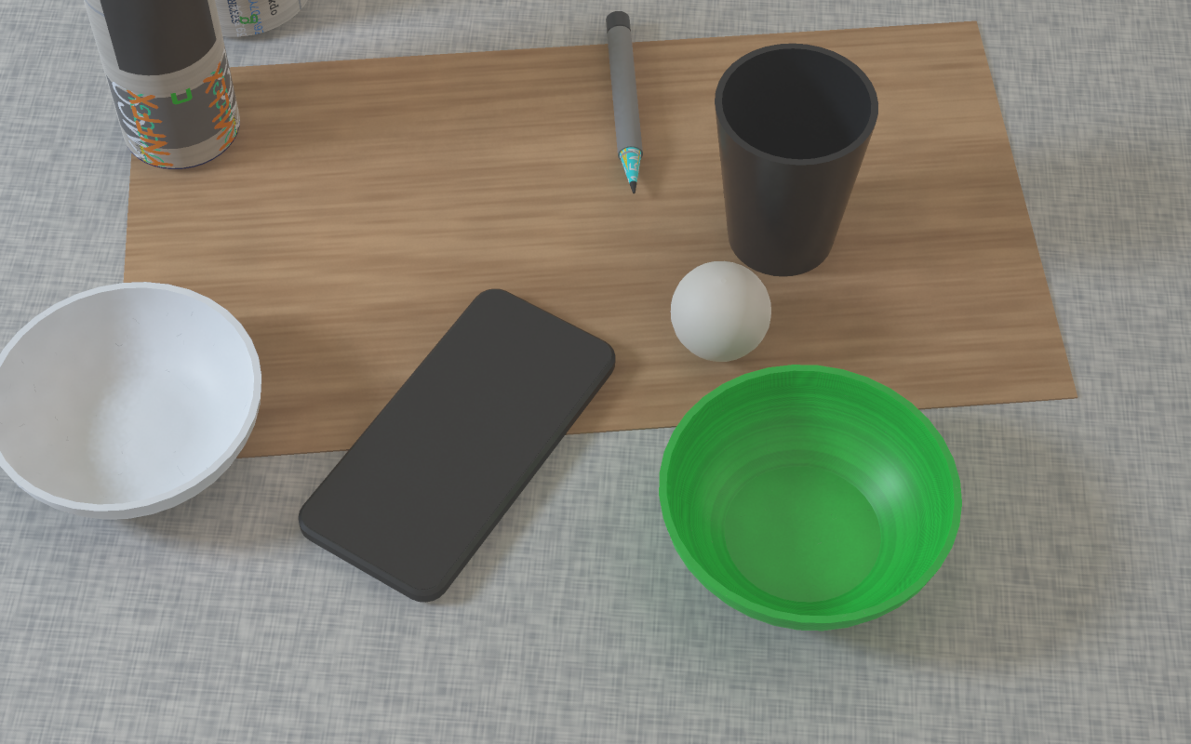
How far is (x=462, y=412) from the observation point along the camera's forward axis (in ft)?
2.681

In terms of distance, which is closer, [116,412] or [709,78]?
[116,412]

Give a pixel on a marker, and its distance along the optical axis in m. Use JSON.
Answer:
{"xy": [624, 94], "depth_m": 0.913}

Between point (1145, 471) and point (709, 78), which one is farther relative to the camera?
point (709, 78)

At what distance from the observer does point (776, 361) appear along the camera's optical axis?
0.842 metres

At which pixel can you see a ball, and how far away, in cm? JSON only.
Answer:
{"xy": [720, 311], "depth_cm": 81.0}

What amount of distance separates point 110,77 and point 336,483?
21.1 centimetres

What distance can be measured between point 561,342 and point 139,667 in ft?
0.709

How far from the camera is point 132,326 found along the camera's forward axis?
832mm

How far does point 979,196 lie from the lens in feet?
2.930

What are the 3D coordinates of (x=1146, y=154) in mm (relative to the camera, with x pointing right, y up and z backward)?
(250, 99, -908)

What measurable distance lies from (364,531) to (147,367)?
0.411 ft

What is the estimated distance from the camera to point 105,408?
0.823m

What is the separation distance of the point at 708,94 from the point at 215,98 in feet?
0.739

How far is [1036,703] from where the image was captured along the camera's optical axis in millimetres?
753

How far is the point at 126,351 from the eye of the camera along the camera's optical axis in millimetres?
834

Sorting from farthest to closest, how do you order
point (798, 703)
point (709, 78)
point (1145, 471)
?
point (709, 78) → point (1145, 471) → point (798, 703)

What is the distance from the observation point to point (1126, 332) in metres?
0.851

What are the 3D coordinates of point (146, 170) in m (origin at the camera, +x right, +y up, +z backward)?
(-0.202, 0.091, -0.902)
